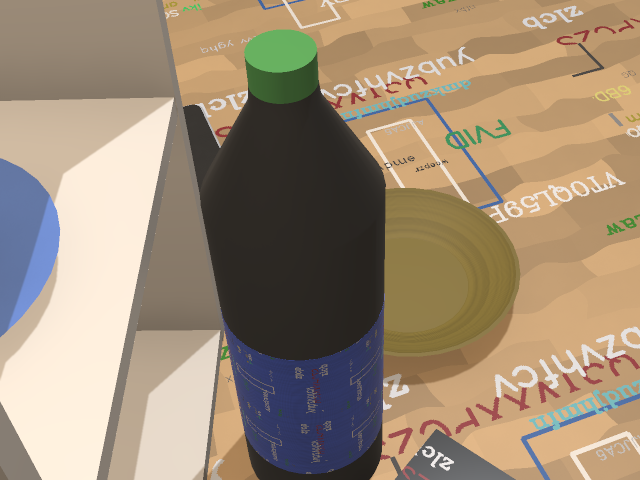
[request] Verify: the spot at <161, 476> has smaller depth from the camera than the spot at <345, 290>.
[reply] no
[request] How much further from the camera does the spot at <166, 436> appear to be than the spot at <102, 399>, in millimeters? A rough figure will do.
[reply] 227 mm
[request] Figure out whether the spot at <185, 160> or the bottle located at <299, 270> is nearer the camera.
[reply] the bottle located at <299, 270>
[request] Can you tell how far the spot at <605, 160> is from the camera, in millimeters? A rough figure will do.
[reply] 779 mm
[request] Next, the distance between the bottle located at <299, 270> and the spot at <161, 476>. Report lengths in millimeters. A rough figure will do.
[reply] 233 mm
